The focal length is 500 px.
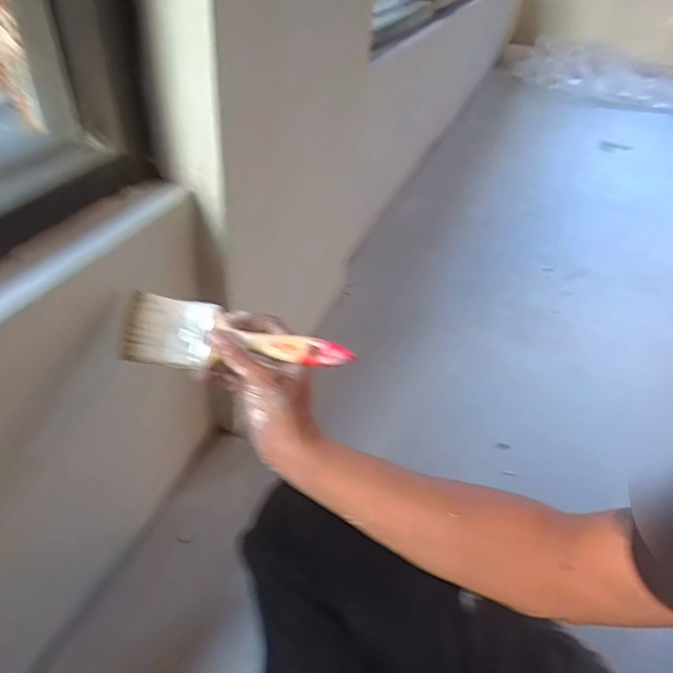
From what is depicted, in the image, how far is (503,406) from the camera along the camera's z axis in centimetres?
105.8

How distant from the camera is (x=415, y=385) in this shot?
1.118m

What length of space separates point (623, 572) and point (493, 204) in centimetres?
132.2

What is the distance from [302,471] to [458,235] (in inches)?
40.85

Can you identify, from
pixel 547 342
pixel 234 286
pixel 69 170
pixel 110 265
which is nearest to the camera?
pixel 69 170

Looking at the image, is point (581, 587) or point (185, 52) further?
point (185, 52)

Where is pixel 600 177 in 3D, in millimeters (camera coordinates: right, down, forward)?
(911, -550, 1722)

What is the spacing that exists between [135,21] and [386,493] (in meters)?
0.475

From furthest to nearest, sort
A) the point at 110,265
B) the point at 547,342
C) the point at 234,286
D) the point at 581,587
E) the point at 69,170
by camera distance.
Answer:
the point at 234,286 > the point at 547,342 > the point at 110,265 > the point at 69,170 > the point at 581,587

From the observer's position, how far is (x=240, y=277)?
1155mm

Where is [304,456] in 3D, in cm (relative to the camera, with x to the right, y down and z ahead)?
(-2.8, 10.5, 43.3)

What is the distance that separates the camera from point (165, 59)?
460 mm

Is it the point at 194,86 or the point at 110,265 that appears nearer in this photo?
the point at 194,86

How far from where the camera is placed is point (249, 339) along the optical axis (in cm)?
45.8

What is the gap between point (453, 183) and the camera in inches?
57.56

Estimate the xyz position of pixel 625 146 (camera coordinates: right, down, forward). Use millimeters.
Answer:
(1143, -754, 1974)

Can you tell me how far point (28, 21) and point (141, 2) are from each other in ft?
0.312

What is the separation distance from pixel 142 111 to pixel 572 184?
1549mm

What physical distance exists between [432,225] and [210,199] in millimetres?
894

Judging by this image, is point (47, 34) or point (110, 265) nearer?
point (47, 34)

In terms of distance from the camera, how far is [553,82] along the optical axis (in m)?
2.331

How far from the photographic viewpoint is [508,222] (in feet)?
4.690

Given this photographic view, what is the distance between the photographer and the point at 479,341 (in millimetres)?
1086
